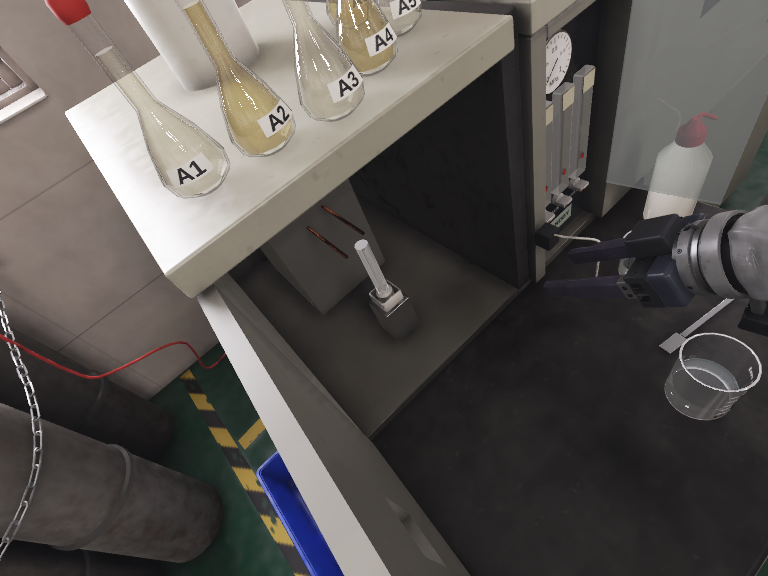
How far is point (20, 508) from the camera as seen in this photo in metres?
0.74

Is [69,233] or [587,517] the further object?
[69,233]

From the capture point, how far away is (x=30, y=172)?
1067mm

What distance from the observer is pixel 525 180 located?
54.3cm

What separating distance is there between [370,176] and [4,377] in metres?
1.05

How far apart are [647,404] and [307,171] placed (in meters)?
0.53

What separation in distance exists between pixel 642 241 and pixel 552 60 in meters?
0.25

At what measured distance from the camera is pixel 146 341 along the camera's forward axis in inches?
59.05

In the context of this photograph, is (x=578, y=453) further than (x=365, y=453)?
Yes

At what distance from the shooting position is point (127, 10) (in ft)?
3.39

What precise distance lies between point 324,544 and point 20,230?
119.6cm

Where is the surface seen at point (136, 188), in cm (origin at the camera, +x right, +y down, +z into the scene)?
(-23.2, -9.3, 38.1)

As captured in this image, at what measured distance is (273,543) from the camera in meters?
1.16

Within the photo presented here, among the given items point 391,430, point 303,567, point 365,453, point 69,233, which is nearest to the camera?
point 365,453

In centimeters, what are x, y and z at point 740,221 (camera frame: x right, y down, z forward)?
(26.4, -4.9, 30.1)

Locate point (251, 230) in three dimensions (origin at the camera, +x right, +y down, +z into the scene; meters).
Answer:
(-0.100, -0.043, 0.307)

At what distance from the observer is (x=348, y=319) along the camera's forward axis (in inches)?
30.46

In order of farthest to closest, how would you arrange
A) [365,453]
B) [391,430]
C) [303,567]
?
[303,567], [391,430], [365,453]

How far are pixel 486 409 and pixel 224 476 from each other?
1082mm

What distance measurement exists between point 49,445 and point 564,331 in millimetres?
1005

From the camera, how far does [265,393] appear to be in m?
0.24

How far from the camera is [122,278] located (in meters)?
1.34

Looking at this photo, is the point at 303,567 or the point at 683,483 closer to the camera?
the point at 683,483
